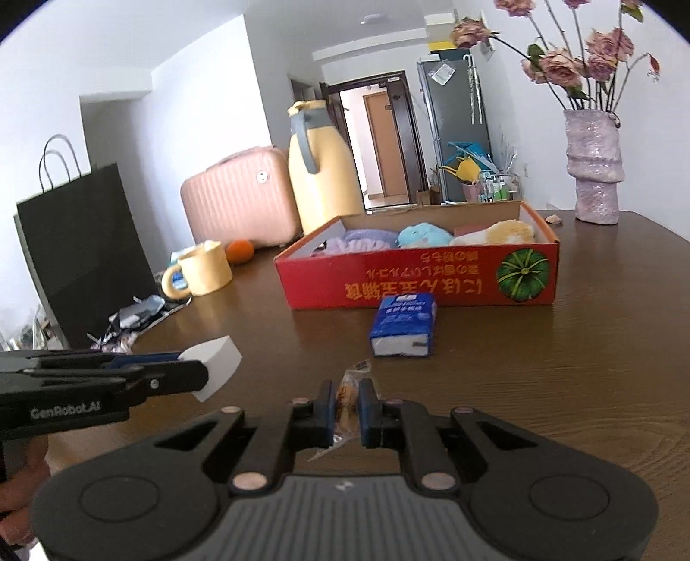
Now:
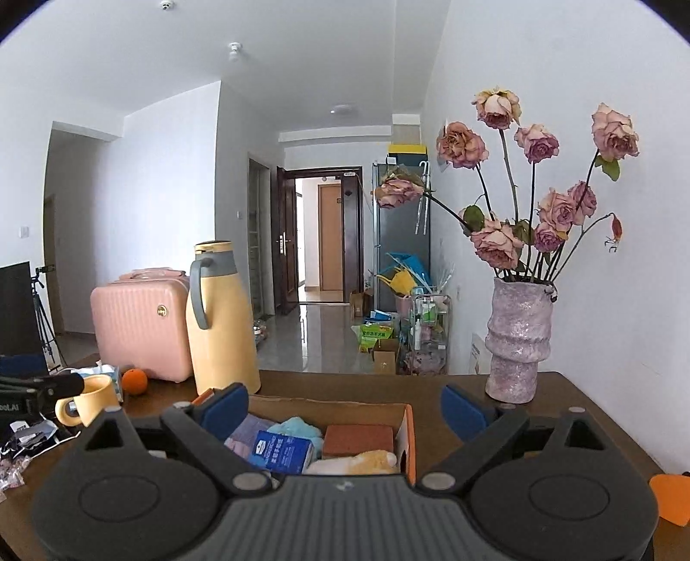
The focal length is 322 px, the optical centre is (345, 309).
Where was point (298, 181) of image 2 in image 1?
[343, 95]
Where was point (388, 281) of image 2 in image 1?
[454, 171]
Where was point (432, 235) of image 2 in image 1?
[489, 123]
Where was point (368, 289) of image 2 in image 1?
[433, 186]
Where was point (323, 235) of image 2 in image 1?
[379, 141]
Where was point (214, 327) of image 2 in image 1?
[322, 173]
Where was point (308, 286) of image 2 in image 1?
[372, 194]
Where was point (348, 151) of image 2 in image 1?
[387, 58]
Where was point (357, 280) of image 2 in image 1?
[420, 180]
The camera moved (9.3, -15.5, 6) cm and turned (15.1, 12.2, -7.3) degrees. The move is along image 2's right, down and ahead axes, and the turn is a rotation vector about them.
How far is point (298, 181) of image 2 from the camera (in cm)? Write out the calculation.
Same point in image 1: (343, 95)
Lens distortion: too large to triangulate
Depth by eye ≈ 490.4 cm
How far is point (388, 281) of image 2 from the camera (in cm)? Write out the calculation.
Same point in image 1: (454, 171)
Lens distortion: too large to triangulate
Depth by eye ≈ 289.0 cm
